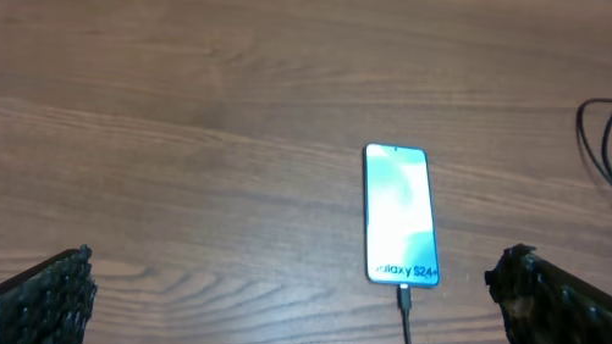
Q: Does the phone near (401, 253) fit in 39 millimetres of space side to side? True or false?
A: false
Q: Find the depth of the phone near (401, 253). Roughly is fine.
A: about 42 centimetres
